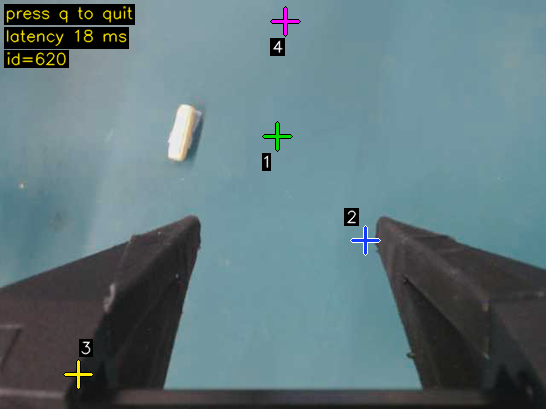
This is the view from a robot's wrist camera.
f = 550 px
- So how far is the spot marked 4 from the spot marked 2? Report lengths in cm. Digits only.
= 10.3
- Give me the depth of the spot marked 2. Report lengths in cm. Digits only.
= 23.9
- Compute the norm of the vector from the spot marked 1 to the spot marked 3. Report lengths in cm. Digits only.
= 17.5
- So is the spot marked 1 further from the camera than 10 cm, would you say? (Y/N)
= Y.
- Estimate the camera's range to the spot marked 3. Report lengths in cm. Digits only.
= 8.0
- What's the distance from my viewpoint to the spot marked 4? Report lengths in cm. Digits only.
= 24.7
